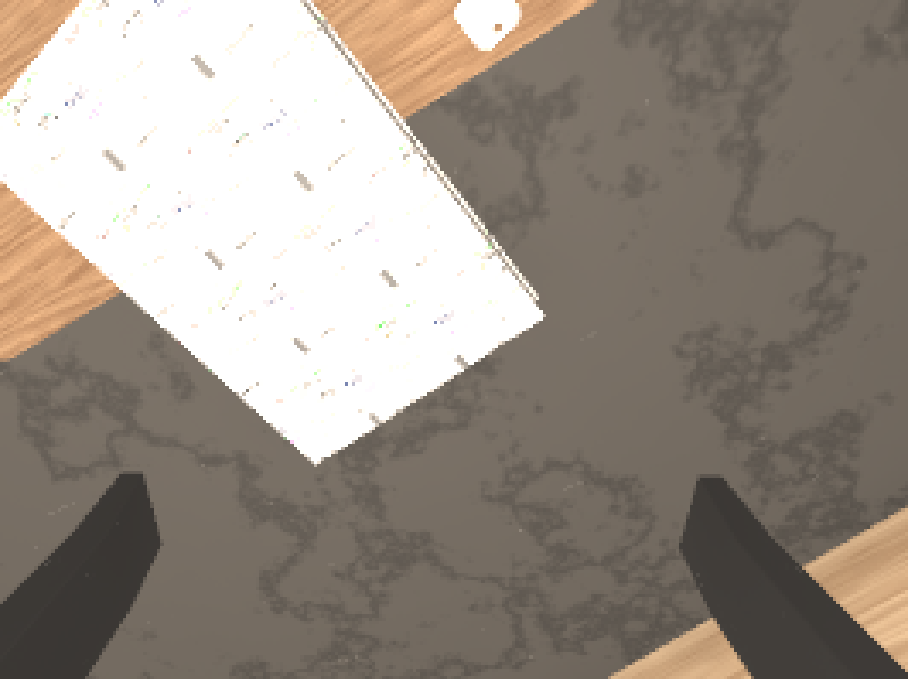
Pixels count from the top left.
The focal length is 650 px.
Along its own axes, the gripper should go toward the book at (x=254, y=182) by 7.6 centimeters to the left and 1.9 centimeters up.
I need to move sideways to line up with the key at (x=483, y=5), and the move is 2.6 centimeters to the right.
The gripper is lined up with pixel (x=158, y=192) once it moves 12.2 centimeters to the left and 1.4 centimeters up.
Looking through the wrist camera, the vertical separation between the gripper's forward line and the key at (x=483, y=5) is 9.0 centimeters up.
